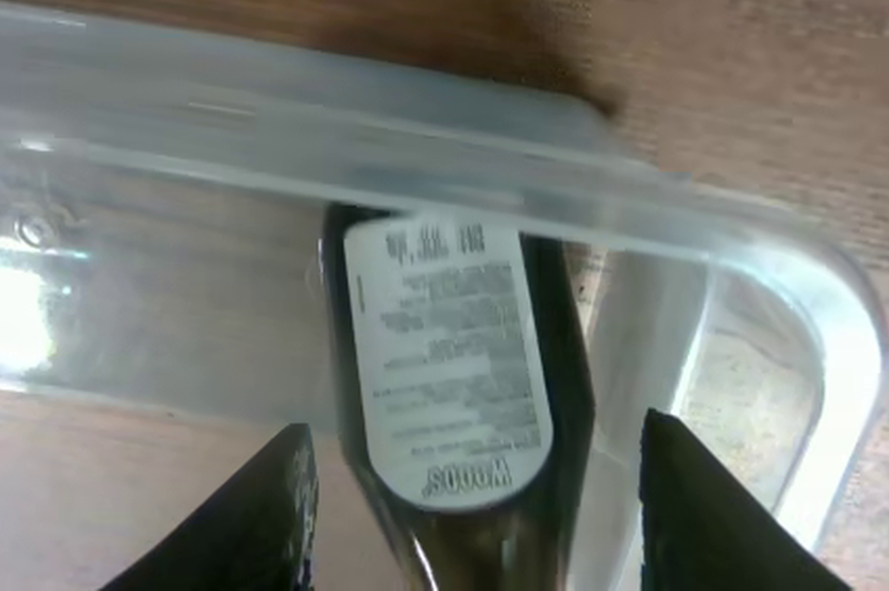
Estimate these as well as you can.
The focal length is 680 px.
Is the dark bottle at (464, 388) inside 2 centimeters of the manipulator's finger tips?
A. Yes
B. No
B
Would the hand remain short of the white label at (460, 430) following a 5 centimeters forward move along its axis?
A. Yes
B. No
B
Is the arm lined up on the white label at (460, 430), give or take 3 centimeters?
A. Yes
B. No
A
